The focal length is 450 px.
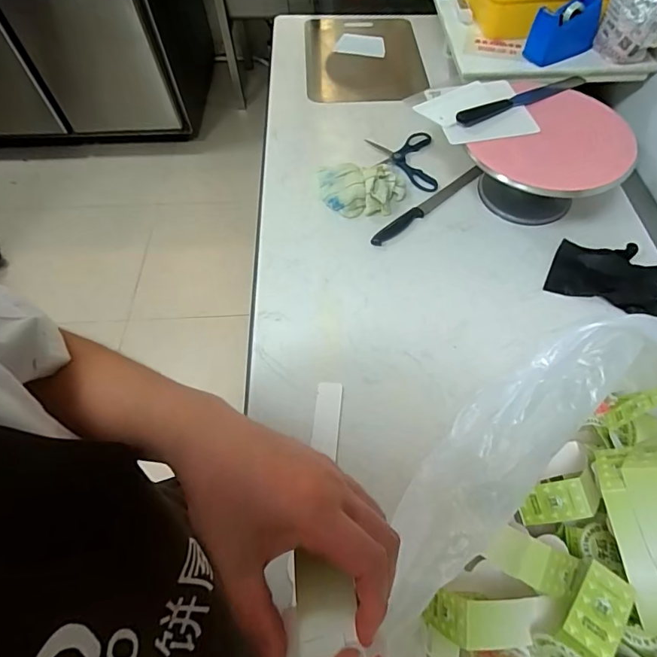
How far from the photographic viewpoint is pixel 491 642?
0.373 m

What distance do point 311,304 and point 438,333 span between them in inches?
8.17

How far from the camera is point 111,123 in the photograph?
7.364 feet

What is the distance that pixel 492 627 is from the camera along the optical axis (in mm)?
377

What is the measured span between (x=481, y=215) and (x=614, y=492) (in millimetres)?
587

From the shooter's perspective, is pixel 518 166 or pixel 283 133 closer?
pixel 518 166

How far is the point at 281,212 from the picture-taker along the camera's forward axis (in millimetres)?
829

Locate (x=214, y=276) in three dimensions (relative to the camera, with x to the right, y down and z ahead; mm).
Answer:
(-492, -235, 2021)

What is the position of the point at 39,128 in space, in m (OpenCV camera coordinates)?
(-1.285, -0.906, 2.098)

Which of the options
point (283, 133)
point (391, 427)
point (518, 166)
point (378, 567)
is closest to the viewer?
point (378, 567)

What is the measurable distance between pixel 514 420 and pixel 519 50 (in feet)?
2.626

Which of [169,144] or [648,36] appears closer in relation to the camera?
[648,36]

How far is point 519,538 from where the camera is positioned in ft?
1.273

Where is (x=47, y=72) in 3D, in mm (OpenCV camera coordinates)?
(-1192, -1100, 1981)

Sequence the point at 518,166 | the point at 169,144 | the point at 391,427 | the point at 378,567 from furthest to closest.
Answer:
the point at 169,144
the point at 518,166
the point at 391,427
the point at 378,567

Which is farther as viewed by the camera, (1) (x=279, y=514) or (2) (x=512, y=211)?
(2) (x=512, y=211)

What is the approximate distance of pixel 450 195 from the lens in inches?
33.72

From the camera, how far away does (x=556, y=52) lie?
31.95 inches

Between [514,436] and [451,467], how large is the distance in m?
0.064

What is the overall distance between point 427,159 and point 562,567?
2.496 ft

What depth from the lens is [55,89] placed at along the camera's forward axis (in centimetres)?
203.4

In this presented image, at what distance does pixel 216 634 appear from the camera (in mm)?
341

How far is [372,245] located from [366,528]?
603 mm
